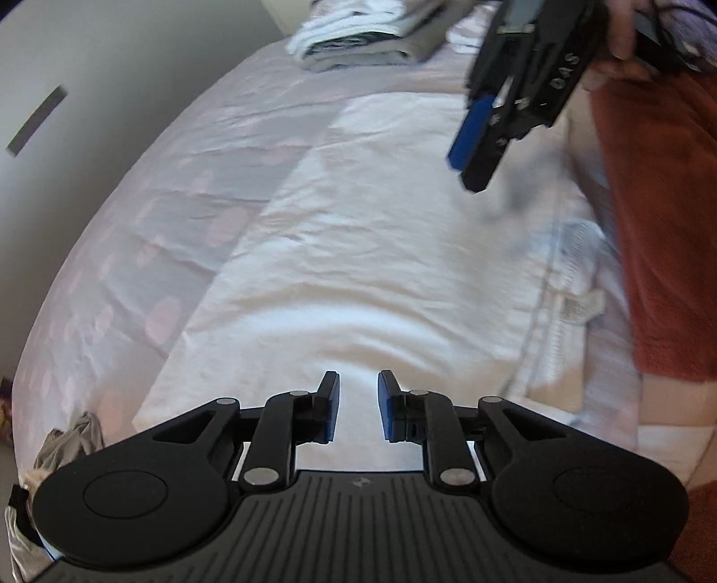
<question>Given the bed at <148, 233> and the white cloth at <358, 268>, return the one closer to the camera.
(1) the white cloth (2) the bed</question>
<answer>1</answer>
<question>Given the surface at <392, 430> and the surface at <524, 388>, return the one closer to the camera.
(1) the surface at <392, 430> (2) the surface at <524, 388></question>
<answer>1</answer>
<question>Given the surface at <136, 394> and the surface at <159, 208>, return the one closer to the camera.
(1) the surface at <159, 208> (2) the surface at <136, 394></question>
<answer>2</answer>
<question>Given the surface at <544, 253> and the surface at <116, 105>, return the one closer to the camera.
(1) the surface at <544, 253> (2) the surface at <116, 105></question>
<answer>1</answer>
